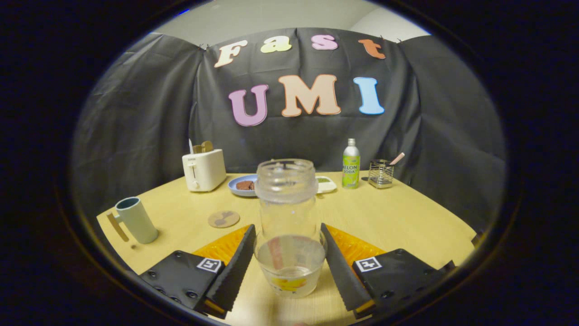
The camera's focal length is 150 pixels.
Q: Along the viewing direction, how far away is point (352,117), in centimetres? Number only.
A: 77.4
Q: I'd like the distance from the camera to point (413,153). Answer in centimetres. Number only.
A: 71.4
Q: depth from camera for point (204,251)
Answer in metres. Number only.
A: 0.080
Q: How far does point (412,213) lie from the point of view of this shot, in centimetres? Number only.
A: 28.2
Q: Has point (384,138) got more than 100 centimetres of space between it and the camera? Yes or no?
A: No.
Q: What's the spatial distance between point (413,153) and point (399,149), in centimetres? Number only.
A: 12.7
